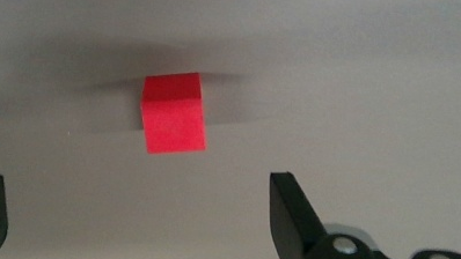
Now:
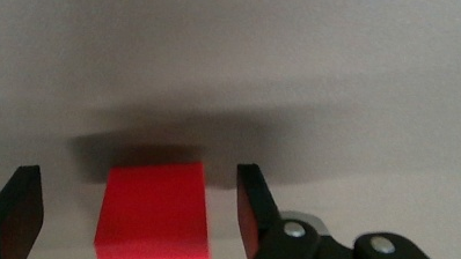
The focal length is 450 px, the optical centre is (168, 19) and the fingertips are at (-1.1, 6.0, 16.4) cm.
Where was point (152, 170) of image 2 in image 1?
[170, 76]
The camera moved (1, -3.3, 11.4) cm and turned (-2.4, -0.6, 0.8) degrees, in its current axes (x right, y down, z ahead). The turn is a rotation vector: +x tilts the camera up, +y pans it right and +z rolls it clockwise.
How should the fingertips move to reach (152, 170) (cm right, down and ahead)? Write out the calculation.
In image 1: (170, 76)
Lens distortion: small
With the camera's turn undone = (170, 76) rotated by (2.4, 0.6, -0.8) degrees = (175, 57)
Parallax in y = 57 − 170 = -113 px
Pixels from centre = 57 − 19 = 38 px
Depth = (focal length × move down − pixels from centre × move ahead) / parallax = (450 × (-3.3) − 38 × 11.4) / (-113) = (-1485 − 433.2) / (-113) = -1918.2 / (-113) = 17.0 cm
Right of the camera = (x − centre x) × depth / focal length = (152 − 168) × 17.0 / 450 = -0.6 cm
Down from the camera = (y − centre y) × depth / focal length = (170 − 19) × 17.0 / 450 = 5.7 cm
From the fingertips = (right, down, depth) − fingertips = (-0.6, 5.7, 17.0) − (-1.1, 6.0, 16.4) = (0.5, -0.3, 0.6) cm
If I closed now, would that point be between the fingertips? maybe
